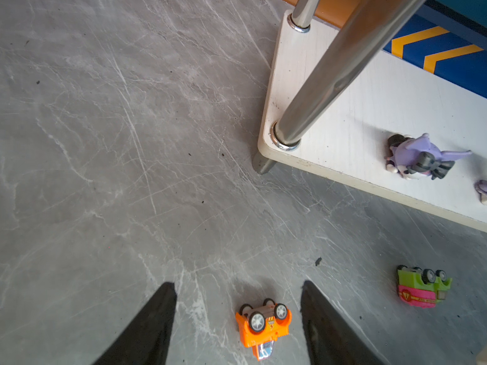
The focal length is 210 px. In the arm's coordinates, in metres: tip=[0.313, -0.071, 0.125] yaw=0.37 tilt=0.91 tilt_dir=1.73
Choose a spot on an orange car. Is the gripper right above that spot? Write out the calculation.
Orange car: pixel (262, 326)
Going straight down, the gripper lands at: (203, 283)
Offset right in the picture ≈ 0.045 m
Offset up in the picture ≈ -0.028 m
Picture right, in the arm's axes = (cos(yaw), sin(yaw)) = (cos(0.37), sin(0.37)) = (0.932, 0.362)
Picture up, in the arm's axes = (-sin(yaw), cos(yaw)) = (-0.362, 0.932)
Move = offset right × picture right + offset up × picture up = 0.045 × (0.932, 0.362) + (-0.028) × (-0.362, 0.932) = (0.052, -0.010) m
New position = tip + move = (0.313, -0.071) + (0.052, -0.010) = (0.365, -0.081) m
Length of the move = √(0.052² + (-0.010)²) = 0.053 m
Lined up (within 0.02 m)? 0.053 ≥ 0.02, so no
